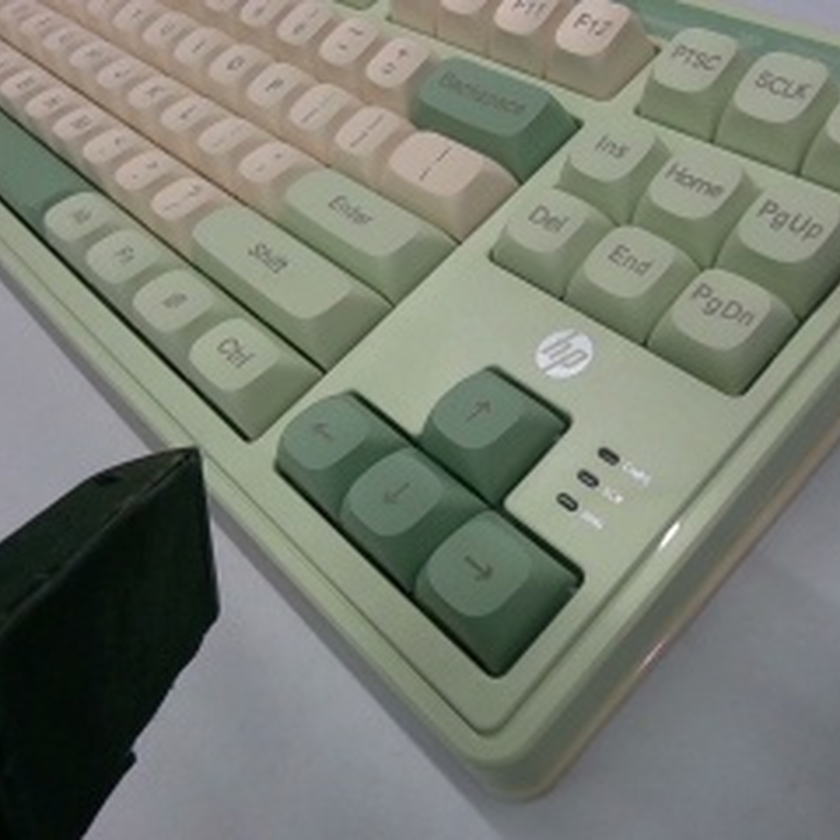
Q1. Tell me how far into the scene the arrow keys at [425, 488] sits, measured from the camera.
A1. The distance between the camera and the arrow keys at [425, 488] comes out to 11.8cm.

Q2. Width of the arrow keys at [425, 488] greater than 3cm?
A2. No

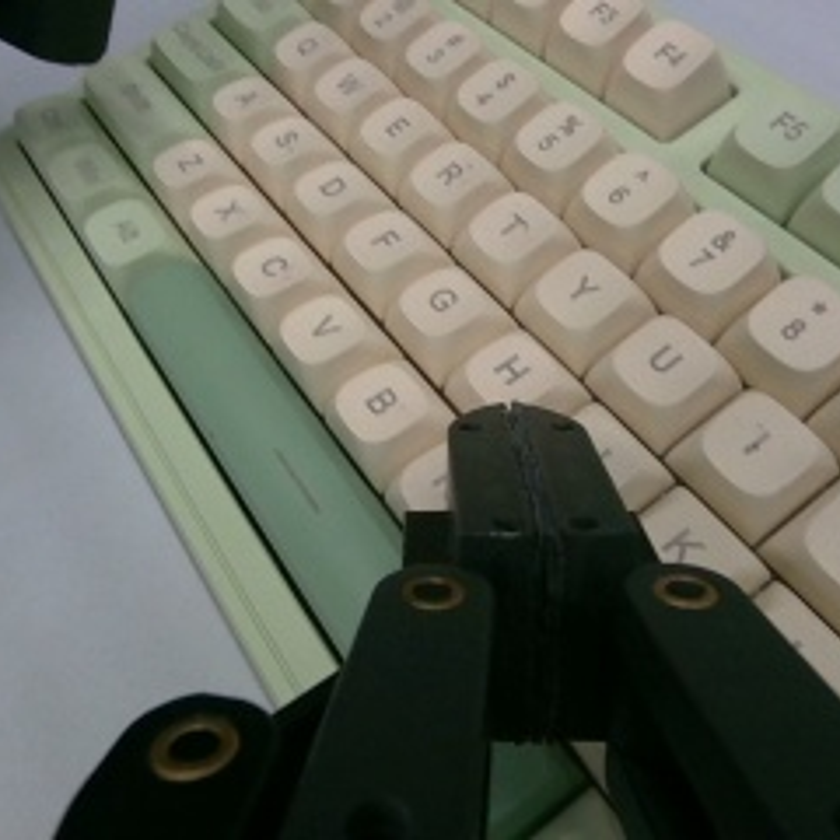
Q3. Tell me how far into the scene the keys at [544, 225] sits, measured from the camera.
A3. The distance between the camera and the keys at [544, 225] comes out to 13.5cm.

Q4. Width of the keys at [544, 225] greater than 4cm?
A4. No

